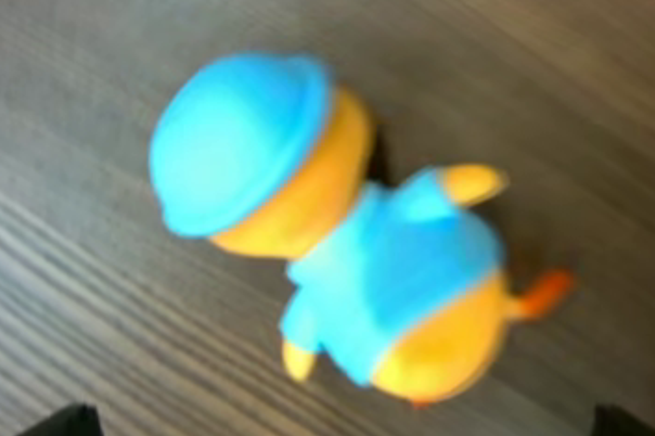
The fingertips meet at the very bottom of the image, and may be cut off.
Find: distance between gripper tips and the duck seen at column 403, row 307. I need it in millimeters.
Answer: It measures 49 mm.
